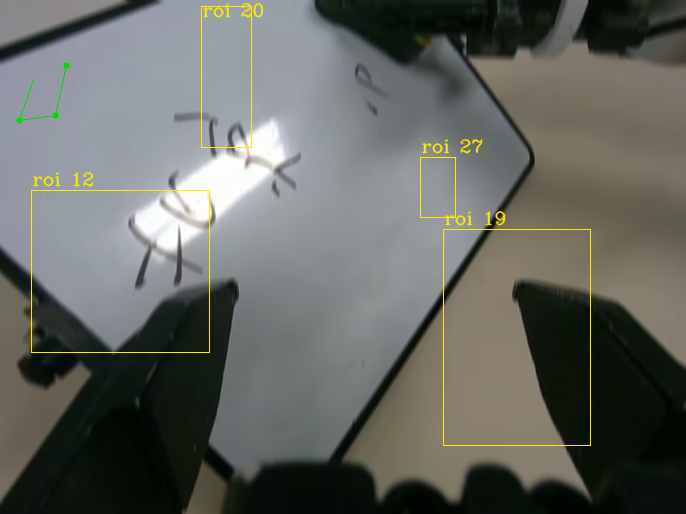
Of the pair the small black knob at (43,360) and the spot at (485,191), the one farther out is the spot at (485,191).
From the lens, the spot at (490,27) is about 21.9 cm away.
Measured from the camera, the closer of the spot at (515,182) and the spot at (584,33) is the spot at (584,33).
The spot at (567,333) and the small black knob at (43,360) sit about 14.0 cm from each other.
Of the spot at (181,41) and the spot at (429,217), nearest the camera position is the spot at (181,41).
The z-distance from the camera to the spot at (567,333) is 8.2 cm.
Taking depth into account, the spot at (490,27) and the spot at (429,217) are 10.4 cm apart.
